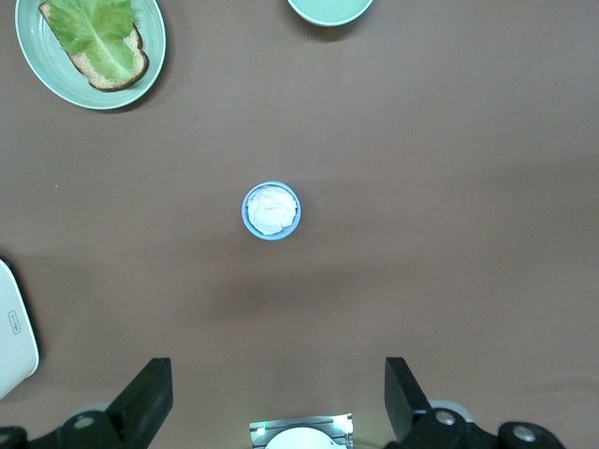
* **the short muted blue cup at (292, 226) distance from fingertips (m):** 0.35
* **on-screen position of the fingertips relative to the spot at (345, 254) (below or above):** below
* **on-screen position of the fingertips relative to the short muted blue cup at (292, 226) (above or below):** below
